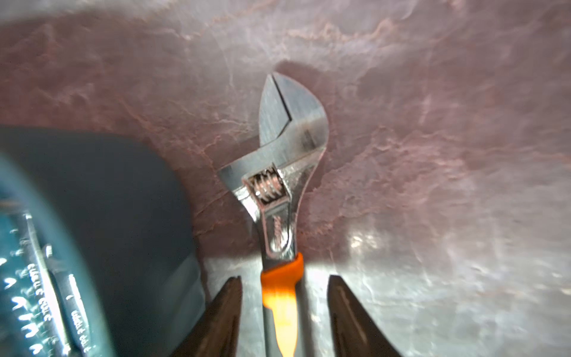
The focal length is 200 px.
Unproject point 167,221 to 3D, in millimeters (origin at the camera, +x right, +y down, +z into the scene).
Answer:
(-51, 19, 89)

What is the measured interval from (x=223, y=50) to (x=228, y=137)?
0.039m

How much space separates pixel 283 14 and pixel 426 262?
0.449ft

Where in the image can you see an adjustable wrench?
(278, 173)

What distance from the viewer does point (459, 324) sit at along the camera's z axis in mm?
112

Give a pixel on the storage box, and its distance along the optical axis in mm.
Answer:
[124, 201], 67 mm

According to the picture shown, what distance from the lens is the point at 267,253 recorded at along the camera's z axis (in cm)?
10.3

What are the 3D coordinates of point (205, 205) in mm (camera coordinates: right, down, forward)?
(-44, 16, 115)

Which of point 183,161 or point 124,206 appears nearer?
point 124,206

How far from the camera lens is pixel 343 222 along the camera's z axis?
0.108 meters

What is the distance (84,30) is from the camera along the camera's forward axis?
10.4 centimetres

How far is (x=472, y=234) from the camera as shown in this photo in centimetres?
10.1

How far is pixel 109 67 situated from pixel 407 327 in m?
0.213

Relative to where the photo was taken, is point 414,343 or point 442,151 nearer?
point 442,151

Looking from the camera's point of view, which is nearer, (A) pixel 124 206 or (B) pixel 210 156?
(A) pixel 124 206

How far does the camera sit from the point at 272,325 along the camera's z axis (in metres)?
0.108

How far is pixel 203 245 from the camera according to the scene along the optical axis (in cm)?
12.0

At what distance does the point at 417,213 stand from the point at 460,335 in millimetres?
74

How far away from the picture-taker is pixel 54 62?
0.109 meters
